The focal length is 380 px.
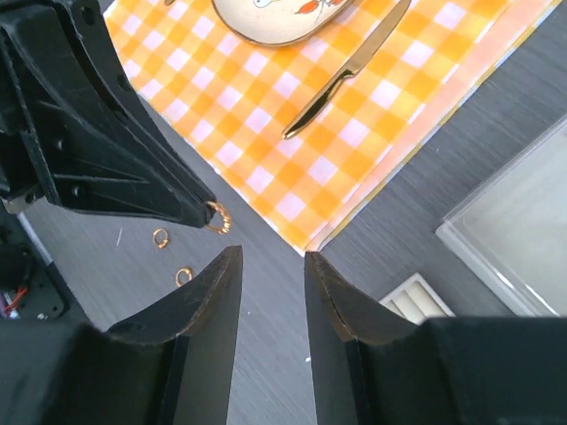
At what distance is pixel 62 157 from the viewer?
0.628ft

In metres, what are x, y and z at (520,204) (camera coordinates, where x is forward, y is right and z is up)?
(0.317, 0.197, 0.007)

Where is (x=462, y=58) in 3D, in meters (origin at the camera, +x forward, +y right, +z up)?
(0.385, 0.181, 0.156)

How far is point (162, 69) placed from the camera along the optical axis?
0.496m

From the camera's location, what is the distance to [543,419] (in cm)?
3.0

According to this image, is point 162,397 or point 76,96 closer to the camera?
point 162,397

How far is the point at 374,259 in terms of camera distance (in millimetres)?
390

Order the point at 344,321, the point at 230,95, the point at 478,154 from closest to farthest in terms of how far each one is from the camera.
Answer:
the point at 344,321 → the point at 478,154 → the point at 230,95

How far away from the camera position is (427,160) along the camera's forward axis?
0.388 metres

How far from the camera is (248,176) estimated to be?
436 millimetres

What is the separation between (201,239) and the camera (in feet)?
1.480

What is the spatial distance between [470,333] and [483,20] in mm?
447

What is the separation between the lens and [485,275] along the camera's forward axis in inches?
12.42

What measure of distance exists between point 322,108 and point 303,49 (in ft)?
0.255

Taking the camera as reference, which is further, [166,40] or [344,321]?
[166,40]

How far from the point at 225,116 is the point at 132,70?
16.5 centimetres

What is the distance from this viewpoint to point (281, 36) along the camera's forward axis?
43.7cm

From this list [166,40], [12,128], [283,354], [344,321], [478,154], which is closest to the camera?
[344,321]

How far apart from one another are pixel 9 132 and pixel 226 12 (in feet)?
1.192

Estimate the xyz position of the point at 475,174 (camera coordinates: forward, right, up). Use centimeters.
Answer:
(37.2, 18.7, 3.7)

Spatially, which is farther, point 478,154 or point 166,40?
point 166,40

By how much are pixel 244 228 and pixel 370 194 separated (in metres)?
0.145

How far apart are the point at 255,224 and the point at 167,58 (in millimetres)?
254
